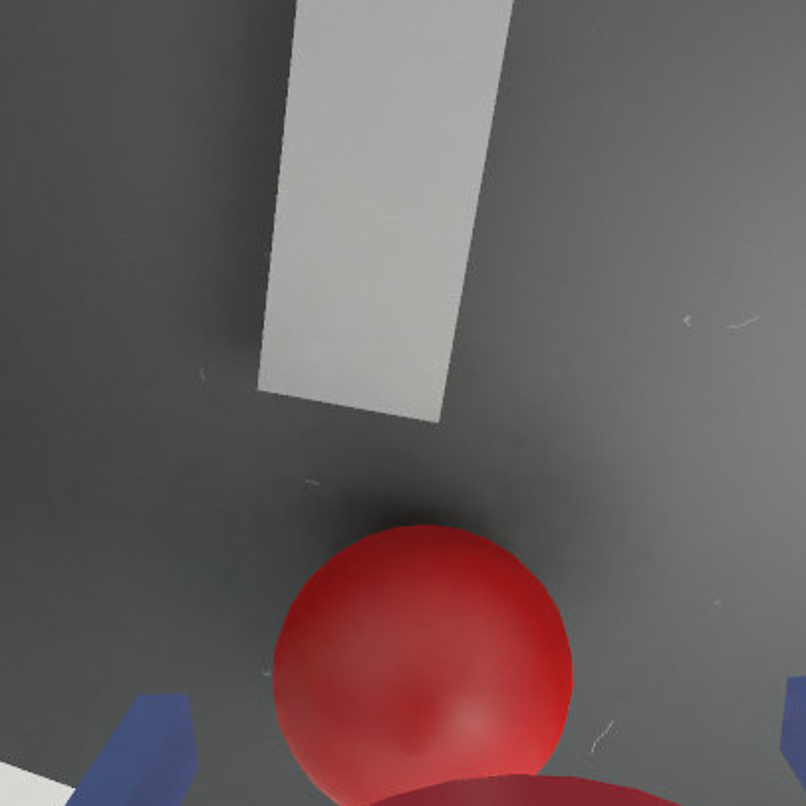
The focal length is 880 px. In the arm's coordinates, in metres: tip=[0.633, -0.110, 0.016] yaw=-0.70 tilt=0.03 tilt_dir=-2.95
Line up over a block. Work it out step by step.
Block: at (380, 193)
Going straight down, the gripper lands at: (484, 588)
Error right in the picture ~ -0.016 m
Error up in the picture ~ 0.081 m
Picture right, in the arm's axes = (cos(yaw), sin(yaw)) = (cos(-0.70), sin(-0.70)) = (0.765, -0.644)
Picture up, in the arm's axes = (-sin(yaw), cos(yaw)) = (0.644, 0.765)
Move = error right * picture right + error up * picture up = -0.016 * (0.765, -0.644) + 0.081 * (0.644, 0.765) = (0.040, 0.072) m
New position = tip + move = (0.633, -0.110) + (0.040, 0.072) = (0.673, -0.038) m
Length of the move = sqrt(0.040**2 + 0.072**2) = 0.082 m
Lined up before moving (within 0.02 m)? 0.082 >= 0.02, so no
